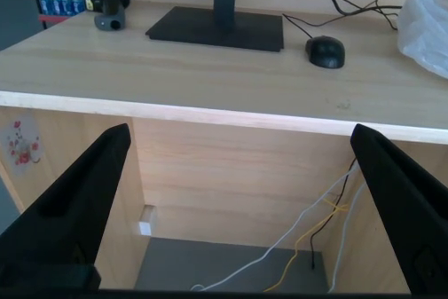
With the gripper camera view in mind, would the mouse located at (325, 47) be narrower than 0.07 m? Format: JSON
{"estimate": true}
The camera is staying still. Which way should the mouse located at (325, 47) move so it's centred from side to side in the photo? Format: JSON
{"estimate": "left"}
